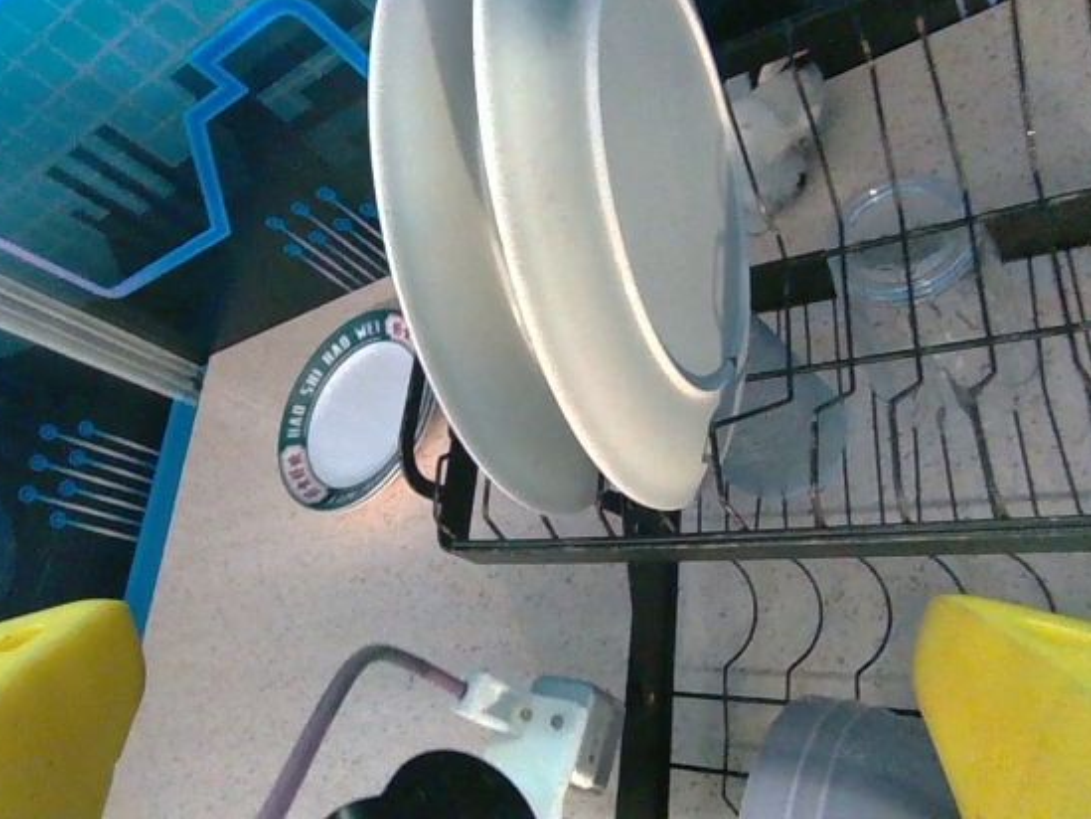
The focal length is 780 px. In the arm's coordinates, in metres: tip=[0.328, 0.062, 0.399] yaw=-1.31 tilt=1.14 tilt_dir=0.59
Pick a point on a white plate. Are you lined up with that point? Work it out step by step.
White plate: at (495, 396)
Where the gripper would land if it went straight down: (1007, 792)
Error right in the picture ≈ -0.053 m
Error up in the picture ≈ 0.080 m
Picture right, in the arm's axes = (cos(yaw), sin(yaw)) = (cos(-1.31), sin(-1.31)) = (0.258, -0.966)
Picture up, in the arm's axes = (-sin(yaw), cos(yaw)) = (0.966, 0.258)
Move = error right * picture right + error up * picture up = -0.053 * (0.258, -0.966) + 0.080 * (0.966, 0.258) = (0.064, 0.072) m
Target = tip + move = (0.328, 0.062) + (0.064, 0.072) = (0.392, 0.134) m
Distance to move = sqrt(0.064^2 + 0.072^2) = 0.096 m
Lined up (within 0.02 m)? 0.096 >= 0.02, so no
